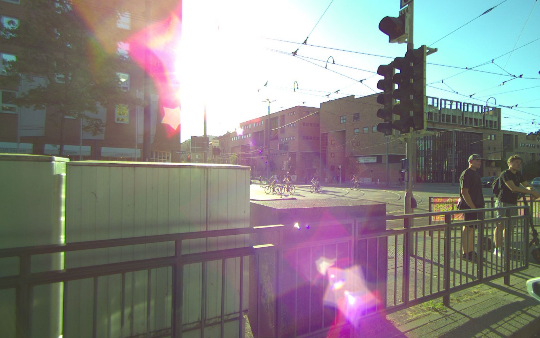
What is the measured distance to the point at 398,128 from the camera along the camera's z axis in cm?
508

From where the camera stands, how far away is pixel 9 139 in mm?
21450

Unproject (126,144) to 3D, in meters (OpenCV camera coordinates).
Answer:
(-13.39, -2.35, 25.43)

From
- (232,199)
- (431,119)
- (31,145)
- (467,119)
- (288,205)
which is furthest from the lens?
(467,119)

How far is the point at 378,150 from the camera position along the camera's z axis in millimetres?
63620

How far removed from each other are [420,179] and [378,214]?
62148mm

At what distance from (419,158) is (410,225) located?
64149 mm

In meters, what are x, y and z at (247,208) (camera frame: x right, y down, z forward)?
(-1.09, 1.61, 12.57)

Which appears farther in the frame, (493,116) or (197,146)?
(493,116)

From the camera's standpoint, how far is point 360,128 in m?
67.4

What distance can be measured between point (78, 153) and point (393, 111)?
87.3 feet

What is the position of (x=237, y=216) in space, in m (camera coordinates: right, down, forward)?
(-1.23, 1.58, 9.97)

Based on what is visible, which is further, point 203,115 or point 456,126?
point 456,126

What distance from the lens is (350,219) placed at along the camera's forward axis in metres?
9.64

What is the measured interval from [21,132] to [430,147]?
71.3 m

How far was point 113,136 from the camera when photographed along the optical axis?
24.9 metres

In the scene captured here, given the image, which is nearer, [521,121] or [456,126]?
[521,121]

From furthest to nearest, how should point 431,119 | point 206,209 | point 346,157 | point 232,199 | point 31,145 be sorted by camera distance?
1. point 431,119
2. point 346,157
3. point 31,145
4. point 232,199
5. point 206,209

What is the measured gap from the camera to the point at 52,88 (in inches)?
470

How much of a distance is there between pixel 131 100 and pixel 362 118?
203 feet

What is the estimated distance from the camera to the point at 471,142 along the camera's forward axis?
2705 inches

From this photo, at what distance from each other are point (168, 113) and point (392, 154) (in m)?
56.9

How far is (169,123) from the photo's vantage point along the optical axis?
27213mm
